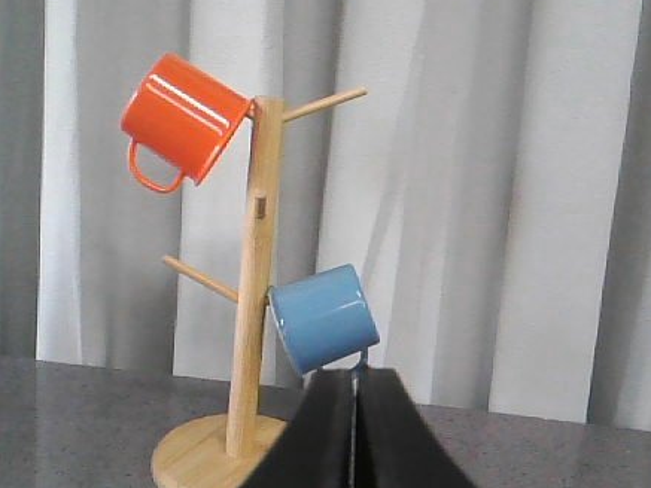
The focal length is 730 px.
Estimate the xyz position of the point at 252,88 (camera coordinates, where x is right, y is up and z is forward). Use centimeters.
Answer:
(-6.3, 13.5, 63.8)

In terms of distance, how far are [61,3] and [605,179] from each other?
1.634 feet

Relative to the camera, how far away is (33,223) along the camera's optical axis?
740mm

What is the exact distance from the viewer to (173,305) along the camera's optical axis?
749 millimetres

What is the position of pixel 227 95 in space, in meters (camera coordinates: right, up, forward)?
(-0.066, 0.100, 0.499)

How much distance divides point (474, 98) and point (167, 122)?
29.8 centimetres

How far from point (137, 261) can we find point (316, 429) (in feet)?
2.221

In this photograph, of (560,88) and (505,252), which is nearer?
(560,88)

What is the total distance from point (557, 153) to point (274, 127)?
0.909 ft

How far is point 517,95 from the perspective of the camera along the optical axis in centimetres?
66.1

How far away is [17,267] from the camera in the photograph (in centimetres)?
75.6

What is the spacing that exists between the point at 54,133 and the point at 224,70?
6.59 inches

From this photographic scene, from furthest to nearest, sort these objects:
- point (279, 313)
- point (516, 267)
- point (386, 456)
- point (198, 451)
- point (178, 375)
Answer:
1. point (178, 375)
2. point (516, 267)
3. point (198, 451)
4. point (279, 313)
5. point (386, 456)

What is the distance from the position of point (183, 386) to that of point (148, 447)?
0.113 metres

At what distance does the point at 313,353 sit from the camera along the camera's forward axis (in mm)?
531

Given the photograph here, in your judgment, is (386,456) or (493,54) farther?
(493,54)

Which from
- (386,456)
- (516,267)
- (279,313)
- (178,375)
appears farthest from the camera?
(178,375)

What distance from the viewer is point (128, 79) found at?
2.267 feet

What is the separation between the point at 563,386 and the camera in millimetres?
701

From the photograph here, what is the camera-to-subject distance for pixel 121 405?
0.668 m

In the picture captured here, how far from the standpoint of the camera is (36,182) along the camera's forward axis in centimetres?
72.9

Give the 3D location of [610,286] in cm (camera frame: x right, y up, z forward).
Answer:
(27.2, -4.1, 69.4)

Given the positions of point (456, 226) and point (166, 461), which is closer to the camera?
point (166, 461)
